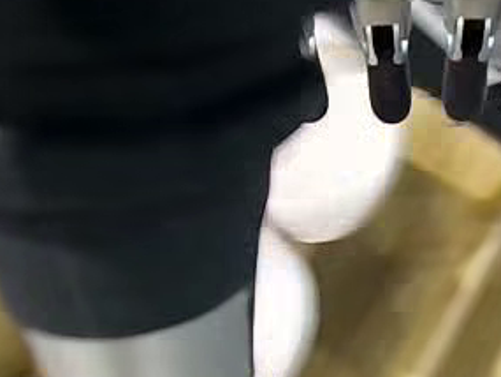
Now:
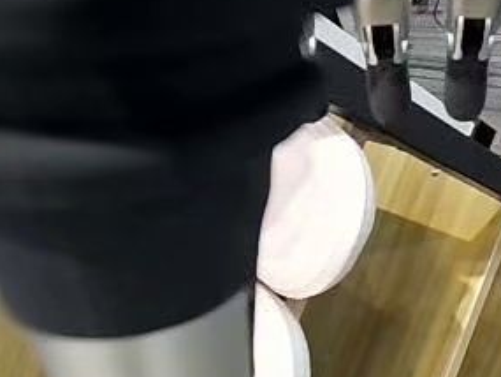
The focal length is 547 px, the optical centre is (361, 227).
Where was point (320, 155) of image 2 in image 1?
[345, 89]
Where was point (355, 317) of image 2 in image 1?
[358, 264]
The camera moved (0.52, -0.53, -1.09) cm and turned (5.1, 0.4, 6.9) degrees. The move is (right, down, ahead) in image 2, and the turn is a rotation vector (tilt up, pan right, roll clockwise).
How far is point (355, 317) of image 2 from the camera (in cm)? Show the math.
Same point in image 1: (358, 264)
Lens distortion: small
Corrected for the turn = (358, 264) rotated by (-5.1, -0.4, -6.9) degrees = (362, 314)
Parallax in x = 362 − 355 = 7 px, too small to triangulate
Depth by eye ≈ 49.1 cm
